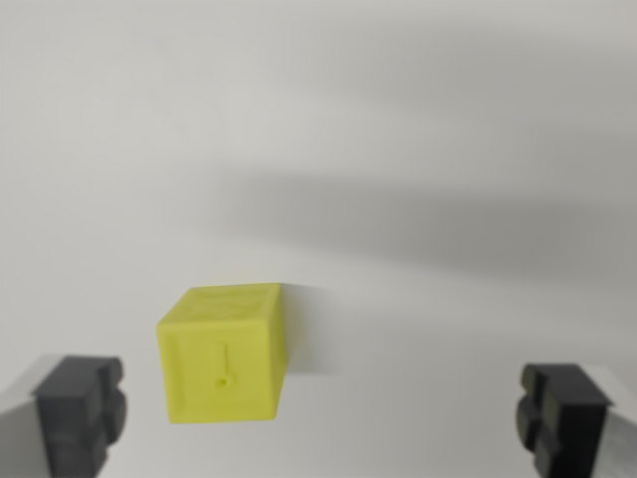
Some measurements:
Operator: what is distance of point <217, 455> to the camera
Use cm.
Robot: Around 31.7 centimetres.
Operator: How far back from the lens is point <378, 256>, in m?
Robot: Around 0.287 metres.
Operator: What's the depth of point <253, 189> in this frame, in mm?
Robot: Around 278 millimetres.
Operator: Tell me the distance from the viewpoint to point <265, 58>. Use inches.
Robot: Around 10.3 inches.
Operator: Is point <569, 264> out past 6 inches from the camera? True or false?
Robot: True.
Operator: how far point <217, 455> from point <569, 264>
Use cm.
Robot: Around 24.1 centimetres.
